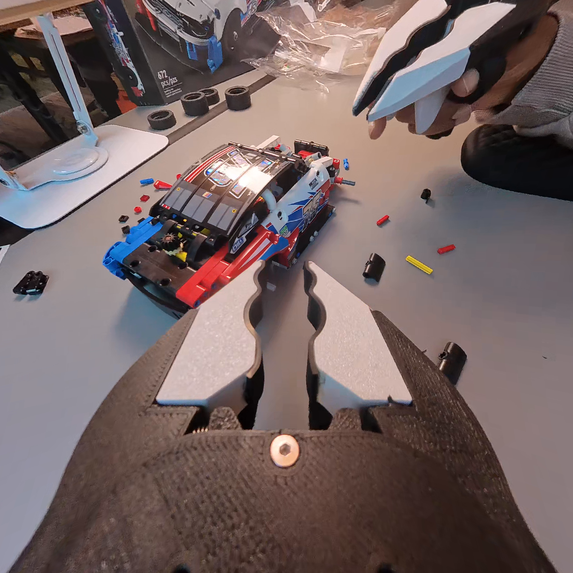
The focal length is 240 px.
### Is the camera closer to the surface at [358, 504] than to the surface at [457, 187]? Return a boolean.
True

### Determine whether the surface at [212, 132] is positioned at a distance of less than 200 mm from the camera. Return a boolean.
False

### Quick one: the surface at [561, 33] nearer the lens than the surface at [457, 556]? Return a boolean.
False

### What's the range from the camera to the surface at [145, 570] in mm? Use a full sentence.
The surface at [145, 570] appears at a camera distance of 36 mm.

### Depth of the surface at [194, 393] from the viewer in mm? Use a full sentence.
From the viewpoint of this photo, the surface at [194, 393] is 65 mm away.

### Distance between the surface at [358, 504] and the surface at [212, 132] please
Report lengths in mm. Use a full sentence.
The distance separating the surface at [358, 504] and the surface at [212, 132] is roughly 460 mm.

